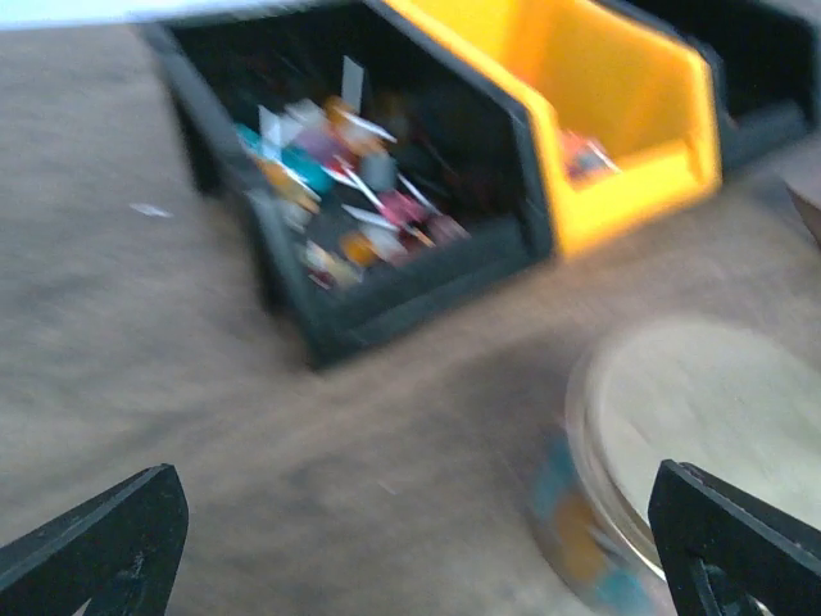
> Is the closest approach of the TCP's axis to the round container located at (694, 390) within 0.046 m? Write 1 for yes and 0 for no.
0
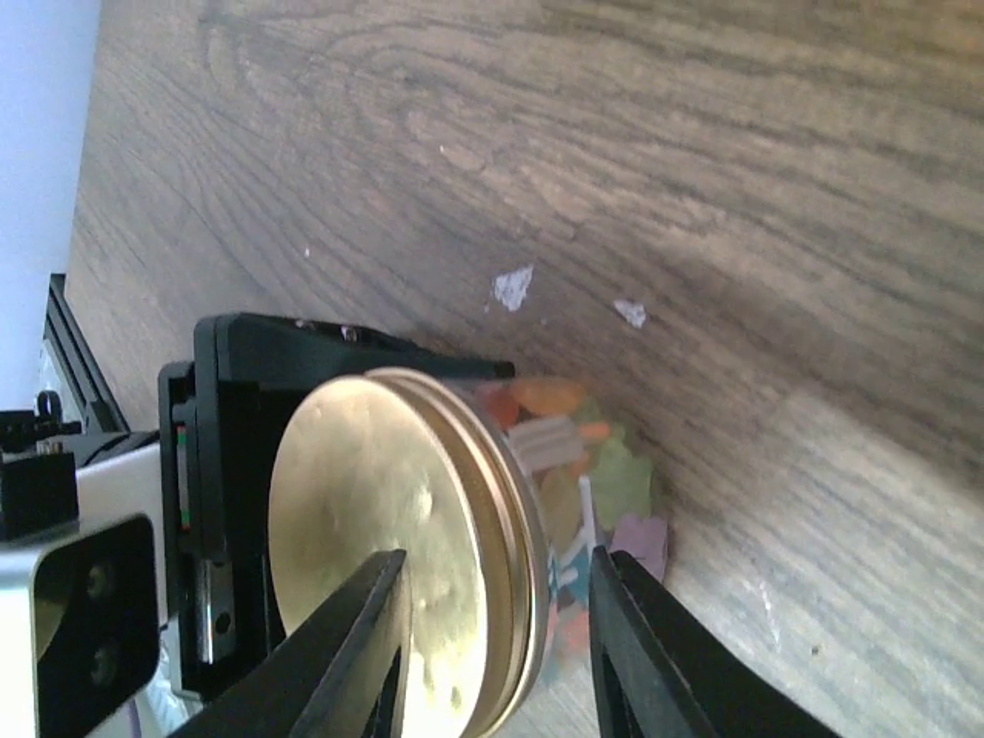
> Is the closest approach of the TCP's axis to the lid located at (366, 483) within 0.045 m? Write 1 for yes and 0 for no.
1
